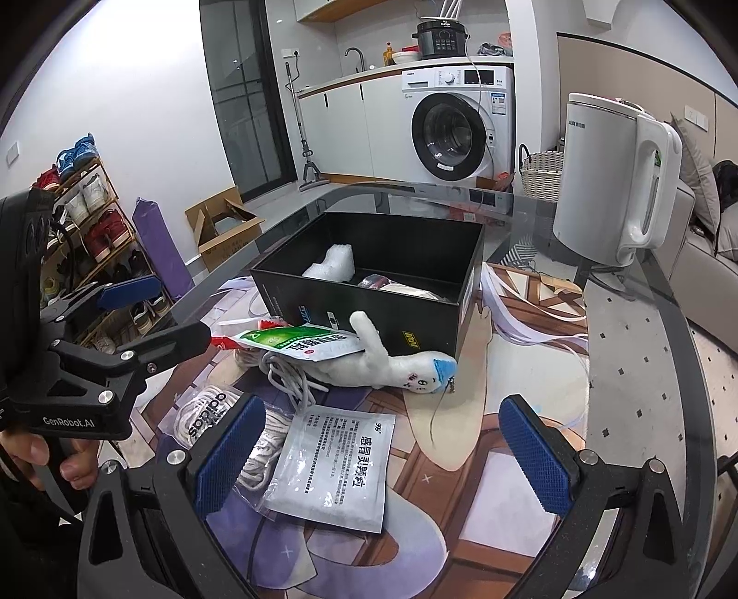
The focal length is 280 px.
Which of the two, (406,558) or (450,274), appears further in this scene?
(450,274)

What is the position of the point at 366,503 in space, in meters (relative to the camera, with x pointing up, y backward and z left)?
(-0.108, -0.140, 0.009)

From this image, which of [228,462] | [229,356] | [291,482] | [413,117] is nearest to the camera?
[228,462]

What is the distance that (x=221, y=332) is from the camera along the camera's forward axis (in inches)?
8.07

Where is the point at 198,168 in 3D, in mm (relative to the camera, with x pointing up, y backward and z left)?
(808, -1119, 992)

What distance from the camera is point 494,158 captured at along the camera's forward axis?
1.141 metres

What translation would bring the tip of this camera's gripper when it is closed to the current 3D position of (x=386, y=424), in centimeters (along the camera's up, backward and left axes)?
(-3.6, -5.6, -0.2)

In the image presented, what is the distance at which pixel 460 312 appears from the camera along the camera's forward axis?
168 mm

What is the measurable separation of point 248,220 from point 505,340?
1.342 metres

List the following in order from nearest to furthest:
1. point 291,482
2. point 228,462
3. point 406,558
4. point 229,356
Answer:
point 228,462 → point 406,558 → point 291,482 → point 229,356

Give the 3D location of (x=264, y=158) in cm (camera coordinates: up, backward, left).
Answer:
(136.2, -195.9, 100.0)

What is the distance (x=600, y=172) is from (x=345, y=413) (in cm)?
38.9

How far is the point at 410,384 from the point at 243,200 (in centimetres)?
240.9

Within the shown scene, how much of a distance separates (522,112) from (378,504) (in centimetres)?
145.2

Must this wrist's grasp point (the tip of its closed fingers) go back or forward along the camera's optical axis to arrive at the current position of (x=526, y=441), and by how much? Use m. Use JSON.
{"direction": "back", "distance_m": 0.046}

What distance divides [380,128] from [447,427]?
1906 millimetres

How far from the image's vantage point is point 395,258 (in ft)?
0.968

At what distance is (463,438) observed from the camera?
0.566 ft

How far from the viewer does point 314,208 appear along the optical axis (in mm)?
576

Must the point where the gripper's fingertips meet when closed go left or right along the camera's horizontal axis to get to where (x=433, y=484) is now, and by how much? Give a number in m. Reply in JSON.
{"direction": "right", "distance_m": 0.030}

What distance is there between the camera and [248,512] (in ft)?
0.471

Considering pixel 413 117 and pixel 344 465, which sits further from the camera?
pixel 413 117

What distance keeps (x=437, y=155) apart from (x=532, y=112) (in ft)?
1.903

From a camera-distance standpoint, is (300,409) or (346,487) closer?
(346,487)

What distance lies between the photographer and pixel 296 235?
0.265 m

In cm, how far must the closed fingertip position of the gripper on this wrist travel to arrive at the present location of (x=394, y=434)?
6.8

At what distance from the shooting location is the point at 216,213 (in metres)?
1.227
